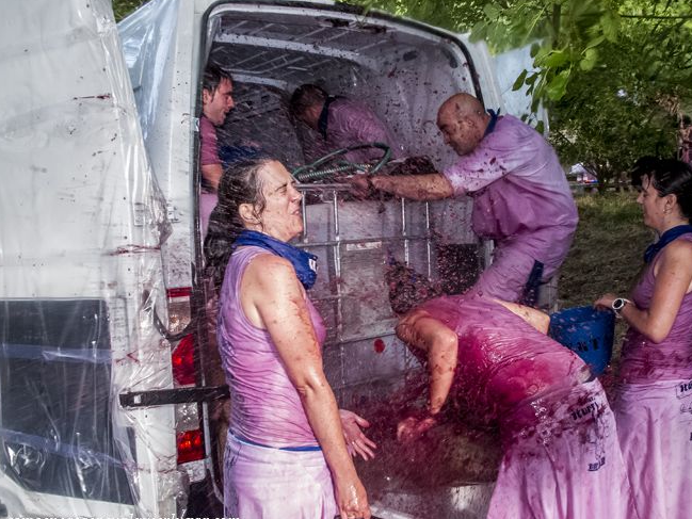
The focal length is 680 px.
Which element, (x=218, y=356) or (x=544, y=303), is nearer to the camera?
(x=218, y=356)

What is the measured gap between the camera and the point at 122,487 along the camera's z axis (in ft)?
8.49

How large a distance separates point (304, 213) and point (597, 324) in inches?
58.8

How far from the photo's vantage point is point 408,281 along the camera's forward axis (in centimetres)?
372

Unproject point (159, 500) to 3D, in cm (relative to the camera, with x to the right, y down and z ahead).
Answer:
(-68, 88, 251)

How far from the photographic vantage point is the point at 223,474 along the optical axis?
2.51m

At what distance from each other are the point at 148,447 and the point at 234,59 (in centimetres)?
283

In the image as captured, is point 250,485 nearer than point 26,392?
Yes

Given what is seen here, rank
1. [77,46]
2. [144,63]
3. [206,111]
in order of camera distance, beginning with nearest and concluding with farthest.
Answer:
[77,46] → [144,63] → [206,111]

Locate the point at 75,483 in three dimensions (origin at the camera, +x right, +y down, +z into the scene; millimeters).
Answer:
(-1088, 900, 2758)

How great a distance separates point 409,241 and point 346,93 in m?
1.31

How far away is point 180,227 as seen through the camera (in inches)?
102

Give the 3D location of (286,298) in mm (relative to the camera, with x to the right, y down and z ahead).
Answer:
(-173, 115, 1982)

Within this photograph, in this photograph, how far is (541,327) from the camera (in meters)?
2.87

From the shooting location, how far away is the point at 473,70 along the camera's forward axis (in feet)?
12.6

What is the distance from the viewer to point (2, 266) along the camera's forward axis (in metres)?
2.91

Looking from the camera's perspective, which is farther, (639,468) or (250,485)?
(639,468)

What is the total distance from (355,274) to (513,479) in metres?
1.48

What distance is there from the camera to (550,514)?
2166mm

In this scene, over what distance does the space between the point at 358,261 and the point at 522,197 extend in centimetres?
108

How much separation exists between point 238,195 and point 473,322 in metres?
0.94

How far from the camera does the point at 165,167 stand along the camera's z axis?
2.60 metres

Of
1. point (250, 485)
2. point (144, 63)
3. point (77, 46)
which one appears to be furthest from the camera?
point (144, 63)
